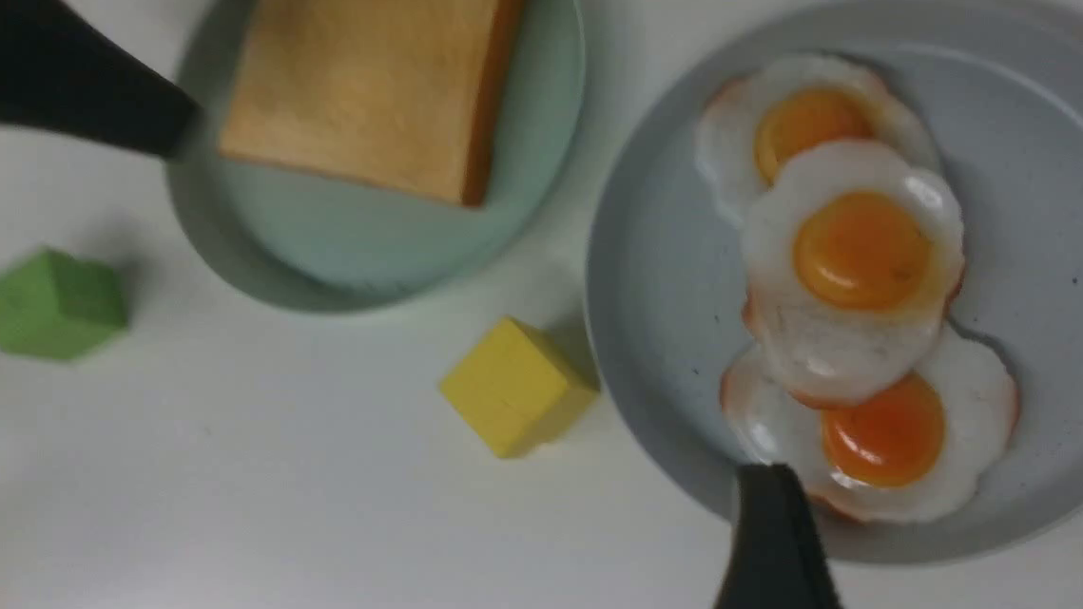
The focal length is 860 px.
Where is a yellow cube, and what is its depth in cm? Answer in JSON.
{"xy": [519, 394], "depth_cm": 28.2}
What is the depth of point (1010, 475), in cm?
26.6
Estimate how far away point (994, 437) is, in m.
0.266
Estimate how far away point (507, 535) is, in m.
0.312
